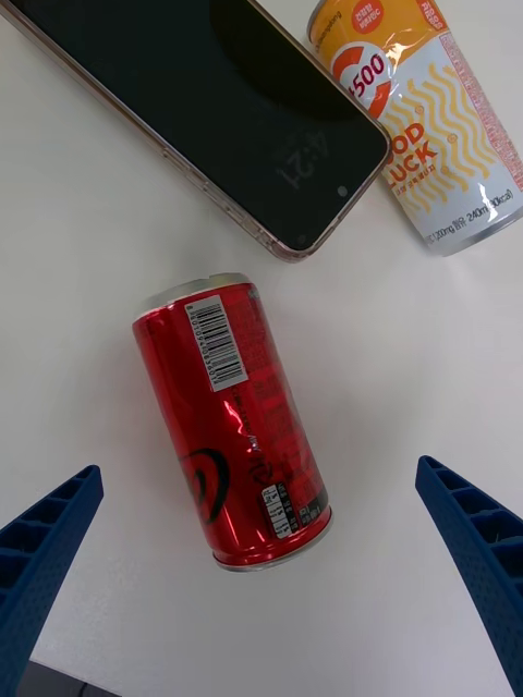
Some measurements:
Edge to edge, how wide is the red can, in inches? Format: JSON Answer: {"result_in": 1.9}
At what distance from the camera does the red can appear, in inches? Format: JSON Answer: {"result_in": 5.9}
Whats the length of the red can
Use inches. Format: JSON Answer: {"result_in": 3.9}
